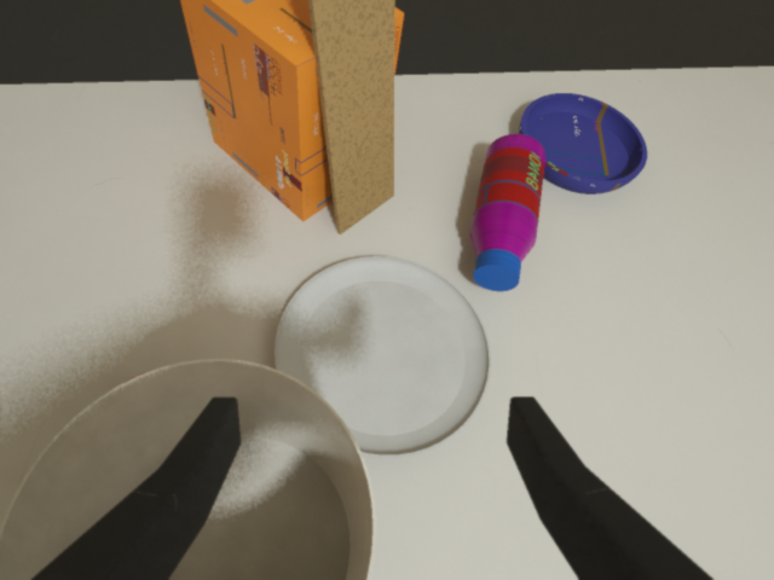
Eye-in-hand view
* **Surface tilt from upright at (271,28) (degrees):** 90
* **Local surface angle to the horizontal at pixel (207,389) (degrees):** 90
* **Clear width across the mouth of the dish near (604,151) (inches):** 4
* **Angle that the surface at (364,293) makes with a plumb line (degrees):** 90
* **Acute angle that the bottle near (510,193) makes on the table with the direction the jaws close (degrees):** 75
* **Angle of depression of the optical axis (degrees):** 59
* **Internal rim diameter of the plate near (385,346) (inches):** 5
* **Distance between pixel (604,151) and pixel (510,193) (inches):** 6
